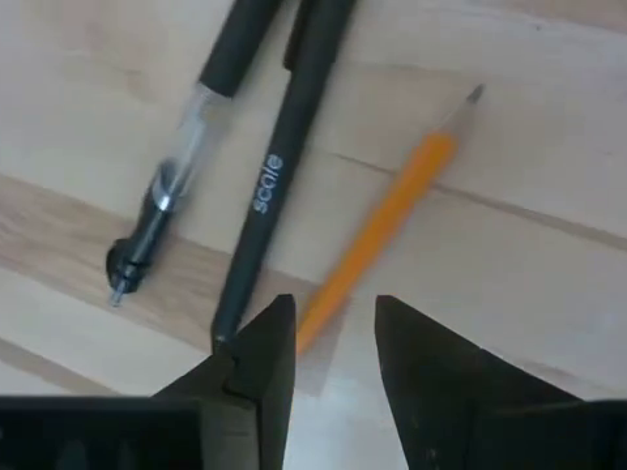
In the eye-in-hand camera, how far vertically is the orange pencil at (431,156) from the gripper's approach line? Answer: A correction of 3.6 cm up.
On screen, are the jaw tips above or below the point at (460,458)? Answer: In the photo, the jaw tips are above the point at (460,458).
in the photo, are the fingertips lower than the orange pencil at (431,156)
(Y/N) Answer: Y.
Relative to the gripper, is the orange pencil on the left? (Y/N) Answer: N
